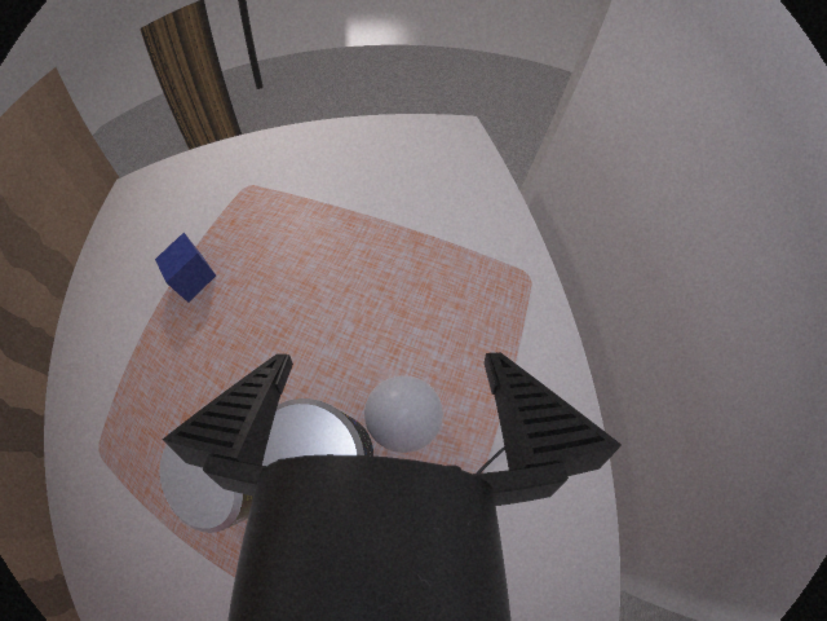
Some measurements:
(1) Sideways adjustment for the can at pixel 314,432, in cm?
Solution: Left: 4.9 cm.
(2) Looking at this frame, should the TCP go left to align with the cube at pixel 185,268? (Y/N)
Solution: Y.
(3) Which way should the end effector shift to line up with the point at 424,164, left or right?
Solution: Right.
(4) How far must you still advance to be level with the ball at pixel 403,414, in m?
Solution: 0.051 m.
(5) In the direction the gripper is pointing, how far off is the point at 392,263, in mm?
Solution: 236 mm.
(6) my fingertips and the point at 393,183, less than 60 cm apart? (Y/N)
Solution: Y.
